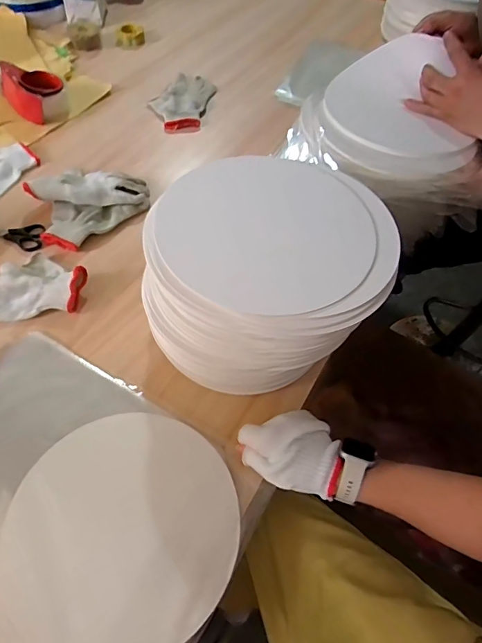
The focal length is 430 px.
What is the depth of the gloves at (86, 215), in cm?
70.8
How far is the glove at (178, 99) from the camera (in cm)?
91.5
